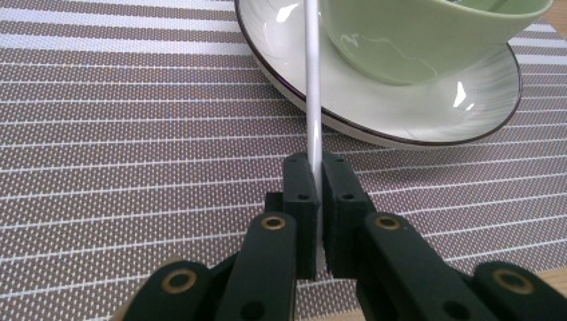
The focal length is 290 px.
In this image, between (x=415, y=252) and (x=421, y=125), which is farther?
(x=421, y=125)

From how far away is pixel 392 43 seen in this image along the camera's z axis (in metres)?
0.142

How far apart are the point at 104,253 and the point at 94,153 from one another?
0.157 ft

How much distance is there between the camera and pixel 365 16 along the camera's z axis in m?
0.137

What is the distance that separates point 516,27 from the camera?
12.7 cm

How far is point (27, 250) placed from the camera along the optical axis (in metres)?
0.110

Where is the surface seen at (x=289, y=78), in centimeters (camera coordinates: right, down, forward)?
(0.4, -4.8, 16.9)

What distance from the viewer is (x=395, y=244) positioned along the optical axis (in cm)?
6.4

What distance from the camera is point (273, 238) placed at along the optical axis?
0.066m

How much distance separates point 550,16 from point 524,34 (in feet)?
0.204

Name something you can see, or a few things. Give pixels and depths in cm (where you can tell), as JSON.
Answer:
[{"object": "white plate", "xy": [428, 117], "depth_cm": 17.6}, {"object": "thin white stick", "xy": [312, 94]}, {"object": "striped placemat", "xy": [134, 134], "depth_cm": 14.2}, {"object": "green bowl", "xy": [413, 40], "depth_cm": 13.5}]

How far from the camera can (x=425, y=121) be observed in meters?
0.173

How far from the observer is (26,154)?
0.419 ft

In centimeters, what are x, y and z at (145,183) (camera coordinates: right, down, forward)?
(-6.3, 1.1, 13.1)

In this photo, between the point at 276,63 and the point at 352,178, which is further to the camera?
the point at 276,63

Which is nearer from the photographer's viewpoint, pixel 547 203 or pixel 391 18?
pixel 391 18

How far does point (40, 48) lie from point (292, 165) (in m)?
0.162

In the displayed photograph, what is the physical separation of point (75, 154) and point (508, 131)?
0.845 feet
